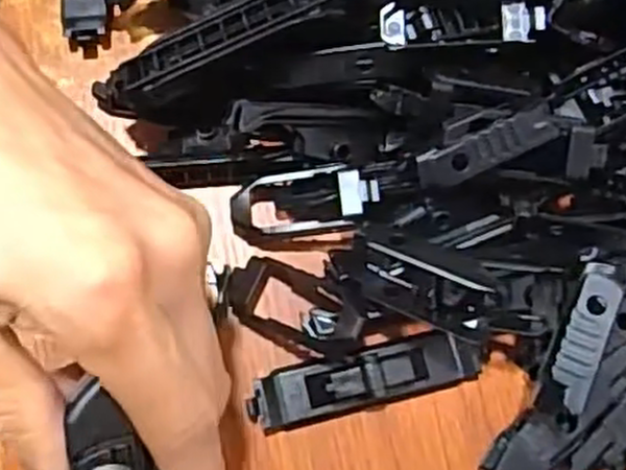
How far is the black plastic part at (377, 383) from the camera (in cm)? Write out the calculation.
Endpoints: (246, 408), (476, 351)
True size ≈ 8.0 cm
Apparent size = √((476 - 246)² + (408 - 351)²) = 237 px
Focal length ≈ 790 px
Distance from the camera = focal length · true size / apparent size = 790 · 8.0 / 237 = 26.7 cm
